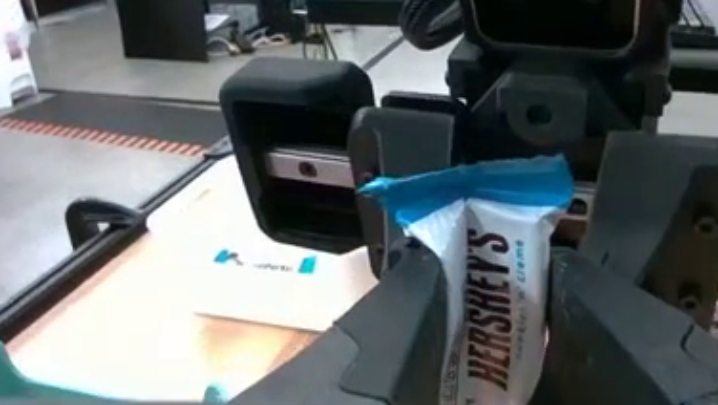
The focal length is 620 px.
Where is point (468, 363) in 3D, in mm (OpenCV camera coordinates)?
(19, 27, 103)

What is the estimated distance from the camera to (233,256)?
0.559m

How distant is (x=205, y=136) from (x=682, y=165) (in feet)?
10.328

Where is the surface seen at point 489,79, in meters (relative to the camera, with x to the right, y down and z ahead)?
(0.036, -0.034, 0.167)

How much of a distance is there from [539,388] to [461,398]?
14 millimetres

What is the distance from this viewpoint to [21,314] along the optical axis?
0.532 m

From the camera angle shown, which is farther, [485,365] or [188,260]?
[188,260]

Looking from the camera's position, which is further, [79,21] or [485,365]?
[79,21]

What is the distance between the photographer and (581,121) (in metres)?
0.154

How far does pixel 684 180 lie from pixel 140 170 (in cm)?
292.7

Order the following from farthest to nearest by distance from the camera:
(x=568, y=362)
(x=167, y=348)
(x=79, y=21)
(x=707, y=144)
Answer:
1. (x=79, y=21)
2. (x=167, y=348)
3. (x=707, y=144)
4. (x=568, y=362)

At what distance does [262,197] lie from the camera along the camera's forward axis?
19.9cm

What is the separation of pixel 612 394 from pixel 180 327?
47.7 cm

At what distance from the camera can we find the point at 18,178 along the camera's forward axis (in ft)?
9.596

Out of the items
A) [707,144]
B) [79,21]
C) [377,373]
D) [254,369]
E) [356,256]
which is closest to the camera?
[377,373]

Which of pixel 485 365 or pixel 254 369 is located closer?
pixel 485 365

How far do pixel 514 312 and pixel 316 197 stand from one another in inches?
4.41

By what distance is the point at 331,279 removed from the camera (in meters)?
0.447

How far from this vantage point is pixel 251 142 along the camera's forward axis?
0.187m

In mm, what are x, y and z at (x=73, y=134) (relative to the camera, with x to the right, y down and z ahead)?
(-1439, -353, 3336)

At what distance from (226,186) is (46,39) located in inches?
206.85

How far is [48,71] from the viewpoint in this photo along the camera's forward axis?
4385 millimetres

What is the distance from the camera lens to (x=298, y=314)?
479 mm
